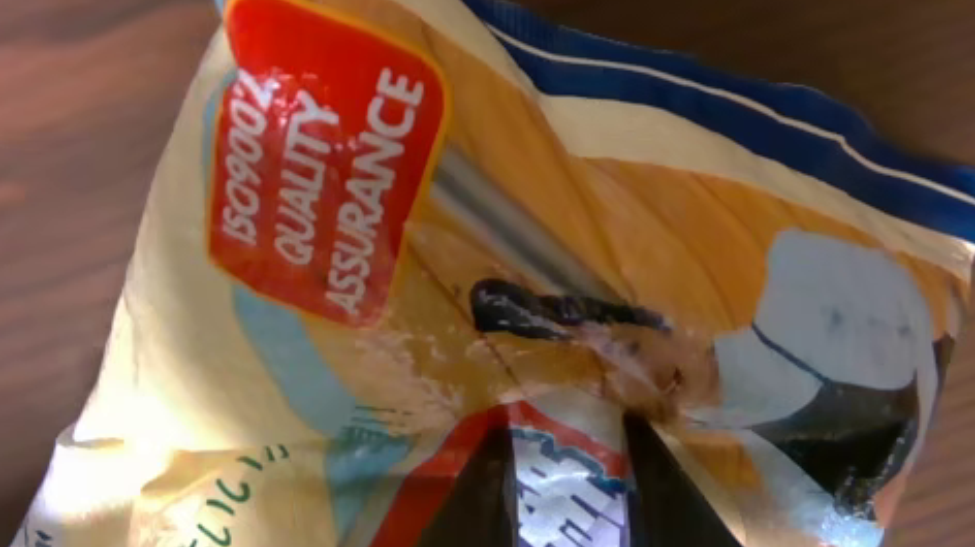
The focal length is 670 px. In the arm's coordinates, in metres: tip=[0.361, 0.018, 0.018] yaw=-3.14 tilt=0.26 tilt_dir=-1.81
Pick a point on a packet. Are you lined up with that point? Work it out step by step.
Packet: at (538, 318)
Spot straight below the gripper: (545, 476)
Error right in the image ≈ -0.001 m
Error up in the image ≈ 0.023 m
Image right, in the arm's axes = (cos(yaw), sin(yaw)) = (cos(-3.14), sin(-3.14)) = (-1.000, -0.002)
Image up, in the arm's axes = (-sin(yaw), cos(yaw)) = (0.002, -1.000)
Move = error right * image right + error up * image up = -0.001 * (-1.000, -0.002) + 0.023 * (0.002, -1.000) = (0.001, -0.023) m
New position = tip + move = (0.361, 0.018) + (0.001, -0.023) = (0.362, -0.005) m
Length of the move = sqrt(0.001^2 + (-0.023)^2) = 0.023 m
Lined up (within 0.02 m)? 0.023 >= 0.02, so no
